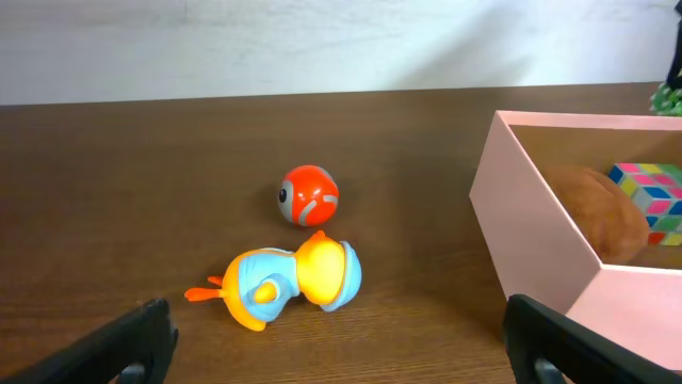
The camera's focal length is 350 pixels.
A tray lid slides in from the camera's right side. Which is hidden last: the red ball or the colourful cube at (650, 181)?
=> the red ball
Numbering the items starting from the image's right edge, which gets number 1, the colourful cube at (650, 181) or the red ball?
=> the colourful cube
